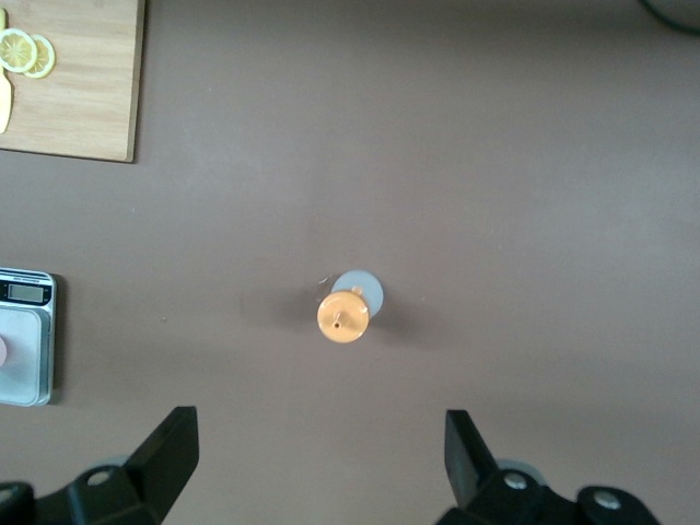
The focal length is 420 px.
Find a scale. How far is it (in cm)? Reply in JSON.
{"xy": [27, 292], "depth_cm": 61.9}
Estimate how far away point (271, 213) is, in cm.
59.2
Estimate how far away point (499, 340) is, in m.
0.572
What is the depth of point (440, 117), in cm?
55.9
